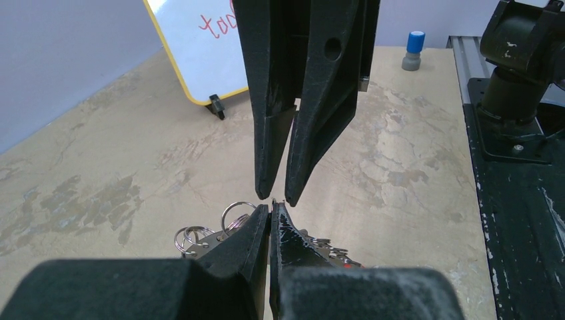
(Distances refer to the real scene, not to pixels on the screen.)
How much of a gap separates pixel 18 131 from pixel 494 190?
2.487 feet

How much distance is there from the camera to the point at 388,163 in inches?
14.46

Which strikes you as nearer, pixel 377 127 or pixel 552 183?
pixel 552 183

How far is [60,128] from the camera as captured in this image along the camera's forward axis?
0.51m

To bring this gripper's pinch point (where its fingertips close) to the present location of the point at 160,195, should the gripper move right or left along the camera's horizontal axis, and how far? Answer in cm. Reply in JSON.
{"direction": "left", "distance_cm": 15.3}

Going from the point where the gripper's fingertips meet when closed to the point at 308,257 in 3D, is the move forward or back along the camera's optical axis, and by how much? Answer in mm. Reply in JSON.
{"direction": "back", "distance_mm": 70}

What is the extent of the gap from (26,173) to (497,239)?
616mm

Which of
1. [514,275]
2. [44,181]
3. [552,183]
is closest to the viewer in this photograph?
[514,275]

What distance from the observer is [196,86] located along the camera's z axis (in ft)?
1.50

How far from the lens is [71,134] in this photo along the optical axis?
0.49 m

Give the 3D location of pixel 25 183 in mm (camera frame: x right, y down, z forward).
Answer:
(-376, 30, 408)

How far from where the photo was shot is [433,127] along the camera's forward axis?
411 millimetres

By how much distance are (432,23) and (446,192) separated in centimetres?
45.5

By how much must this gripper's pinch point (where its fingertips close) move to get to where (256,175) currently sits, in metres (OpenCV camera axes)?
(-0.008, -0.018, 0.004)

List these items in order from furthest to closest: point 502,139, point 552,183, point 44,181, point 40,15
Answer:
point 40,15, point 44,181, point 502,139, point 552,183

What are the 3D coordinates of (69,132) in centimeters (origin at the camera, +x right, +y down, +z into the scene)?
(-38.1, -5.3, 49.7)

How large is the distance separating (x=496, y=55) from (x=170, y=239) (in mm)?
434

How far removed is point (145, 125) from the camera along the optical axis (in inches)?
19.30

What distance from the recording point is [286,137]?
17.0 cm

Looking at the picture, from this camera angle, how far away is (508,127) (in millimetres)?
371

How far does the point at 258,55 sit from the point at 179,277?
0.12 meters

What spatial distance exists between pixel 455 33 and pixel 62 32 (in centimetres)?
80.8

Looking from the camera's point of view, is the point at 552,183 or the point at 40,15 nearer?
the point at 552,183

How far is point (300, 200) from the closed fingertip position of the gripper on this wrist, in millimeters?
191

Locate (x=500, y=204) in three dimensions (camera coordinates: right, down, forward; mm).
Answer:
(228, 44, 302)

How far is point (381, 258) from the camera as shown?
0.904ft
